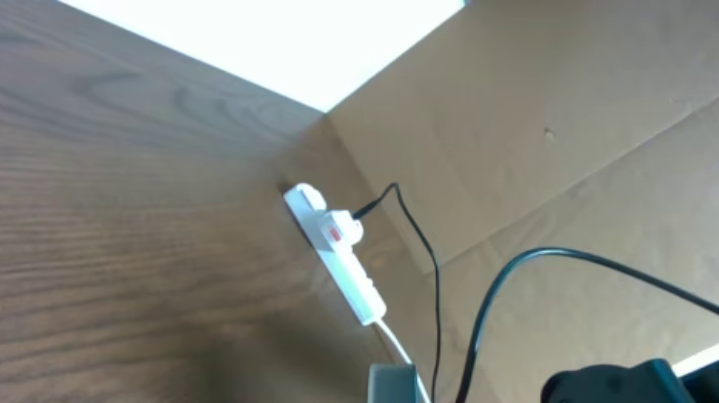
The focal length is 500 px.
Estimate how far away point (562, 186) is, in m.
0.981
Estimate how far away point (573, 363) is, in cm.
99.9
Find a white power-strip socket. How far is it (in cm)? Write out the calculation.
Position in the image: (331, 231)
Opposite edges: (304, 183), (384, 311)
Size in the image = √((384 - 304)² + (311 - 183)²) = 151 px
True size ≈ 20.9 cm
Depth = focal length · true size / size in the image = 500 · 20.9 / 151 = 69.2 cm
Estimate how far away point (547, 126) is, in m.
0.977
